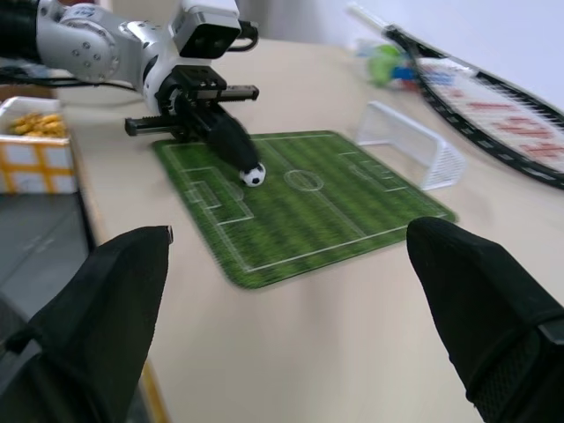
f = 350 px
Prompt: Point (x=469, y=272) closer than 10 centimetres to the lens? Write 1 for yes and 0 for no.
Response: 1

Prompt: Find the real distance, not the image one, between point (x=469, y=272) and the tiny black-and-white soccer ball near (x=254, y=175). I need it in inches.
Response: Roughly 8.8 inches.

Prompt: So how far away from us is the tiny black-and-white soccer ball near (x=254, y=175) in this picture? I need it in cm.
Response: 28.5 centimetres from the camera.

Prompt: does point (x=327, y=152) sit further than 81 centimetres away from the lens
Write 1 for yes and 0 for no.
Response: 0

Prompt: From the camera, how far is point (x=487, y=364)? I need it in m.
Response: It's about 0.068 metres away.

